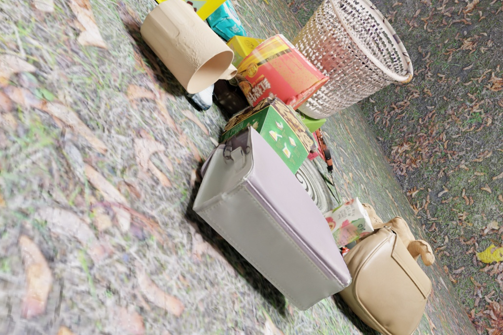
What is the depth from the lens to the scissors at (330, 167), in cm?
109.5
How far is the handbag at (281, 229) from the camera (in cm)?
55.7
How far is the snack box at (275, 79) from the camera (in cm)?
89.9
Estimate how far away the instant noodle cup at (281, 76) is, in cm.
74.1
